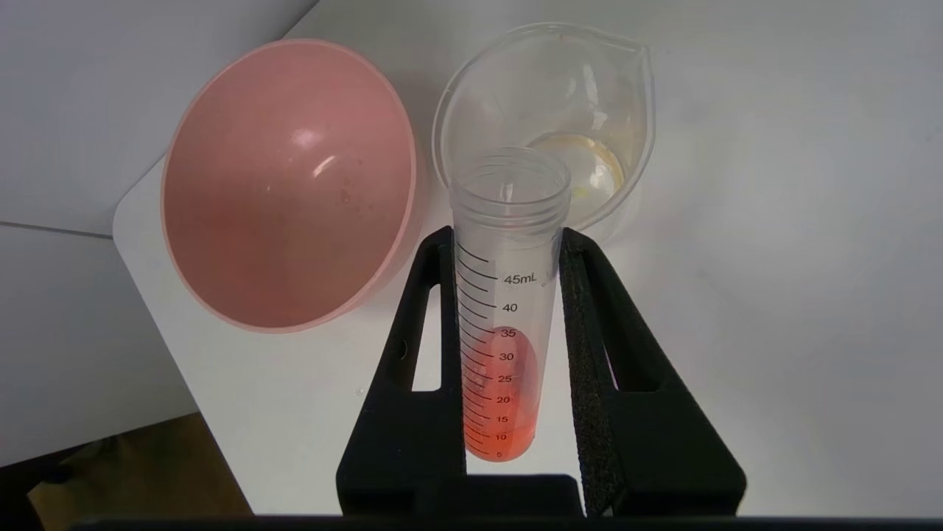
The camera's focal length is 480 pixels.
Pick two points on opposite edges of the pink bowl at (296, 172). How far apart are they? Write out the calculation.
True span ≈ 14.8 cm
Opposite edges: (244, 56), (334, 316)
Span in the image = √((334 − 244)² + (316 − 56)²) = 275 px
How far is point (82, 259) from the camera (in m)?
0.39
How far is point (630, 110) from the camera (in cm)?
26.8
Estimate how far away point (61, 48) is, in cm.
25.6
